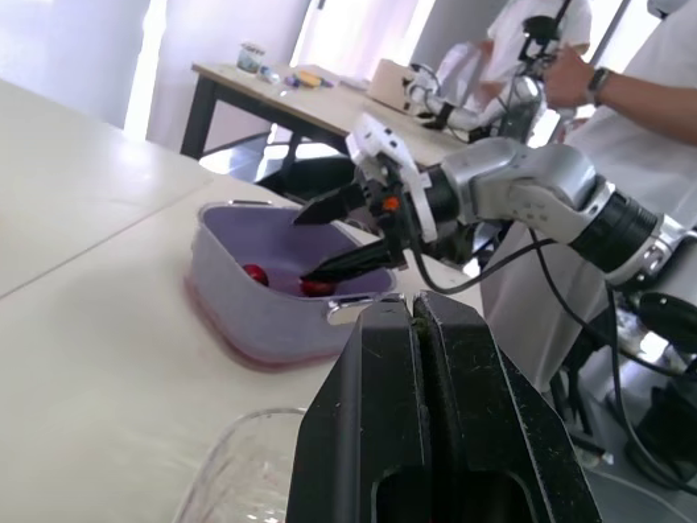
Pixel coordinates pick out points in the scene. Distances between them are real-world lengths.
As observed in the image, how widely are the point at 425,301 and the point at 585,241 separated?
1.116 feet

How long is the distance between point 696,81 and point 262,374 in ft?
2.99

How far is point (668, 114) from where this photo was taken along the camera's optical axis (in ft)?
2.76

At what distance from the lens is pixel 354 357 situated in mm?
71

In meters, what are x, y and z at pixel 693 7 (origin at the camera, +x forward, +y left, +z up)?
(0.882, -0.601, 0.442)

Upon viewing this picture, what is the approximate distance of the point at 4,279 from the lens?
1.262 ft

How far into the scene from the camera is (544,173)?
383 mm

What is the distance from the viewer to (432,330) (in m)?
0.08

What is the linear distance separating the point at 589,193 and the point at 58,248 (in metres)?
0.43

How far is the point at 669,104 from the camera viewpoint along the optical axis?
0.84m

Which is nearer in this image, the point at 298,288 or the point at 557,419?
the point at 557,419

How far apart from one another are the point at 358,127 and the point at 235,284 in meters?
0.16

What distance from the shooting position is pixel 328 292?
1.458 feet

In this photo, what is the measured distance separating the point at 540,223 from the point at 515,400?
36.2 cm

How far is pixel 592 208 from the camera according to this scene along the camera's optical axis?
376mm

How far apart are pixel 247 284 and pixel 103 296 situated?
0.13m

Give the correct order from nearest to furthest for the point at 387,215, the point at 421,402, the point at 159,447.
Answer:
the point at 421,402 < the point at 159,447 < the point at 387,215

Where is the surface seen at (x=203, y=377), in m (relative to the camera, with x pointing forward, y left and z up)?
(0.370, 0.103, -0.082)

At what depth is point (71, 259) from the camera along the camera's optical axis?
1.432 ft

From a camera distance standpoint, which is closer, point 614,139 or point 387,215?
point 387,215

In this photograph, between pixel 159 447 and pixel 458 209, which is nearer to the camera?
pixel 159 447

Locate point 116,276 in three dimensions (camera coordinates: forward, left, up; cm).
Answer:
(43.6, 19.3, -1.3)

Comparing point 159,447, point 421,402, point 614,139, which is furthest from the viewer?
point 614,139
